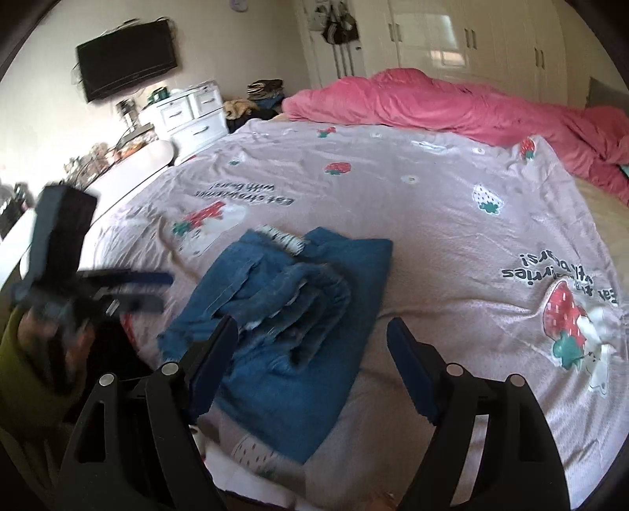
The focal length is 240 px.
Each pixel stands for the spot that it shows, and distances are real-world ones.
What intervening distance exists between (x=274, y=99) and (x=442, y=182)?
7.374 feet

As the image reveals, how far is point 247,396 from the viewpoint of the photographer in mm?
176

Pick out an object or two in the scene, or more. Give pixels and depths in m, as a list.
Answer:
- folded pants [291,298]: 0.183 m
- bed [451,244]: 0.275 m

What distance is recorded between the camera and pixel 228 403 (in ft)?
0.572

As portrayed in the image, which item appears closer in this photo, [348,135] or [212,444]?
[212,444]

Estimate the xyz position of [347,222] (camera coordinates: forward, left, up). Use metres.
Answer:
(0.338, -0.050, 0.052)

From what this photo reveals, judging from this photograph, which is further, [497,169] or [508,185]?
[497,169]

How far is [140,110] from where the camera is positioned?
3.616ft

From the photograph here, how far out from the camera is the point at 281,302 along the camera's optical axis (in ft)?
0.586

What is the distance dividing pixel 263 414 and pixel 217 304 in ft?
0.345

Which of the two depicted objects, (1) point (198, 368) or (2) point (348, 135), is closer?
(1) point (198, 368)

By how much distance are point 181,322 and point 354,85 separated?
878 millimetres

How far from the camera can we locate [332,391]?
16.8 centimetres

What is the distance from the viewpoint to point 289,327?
179mm

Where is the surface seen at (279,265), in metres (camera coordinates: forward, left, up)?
(0.225, 0.031, -0.006)

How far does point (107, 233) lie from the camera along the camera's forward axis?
471 mm

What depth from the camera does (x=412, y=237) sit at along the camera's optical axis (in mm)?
297

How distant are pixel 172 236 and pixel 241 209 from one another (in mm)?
138
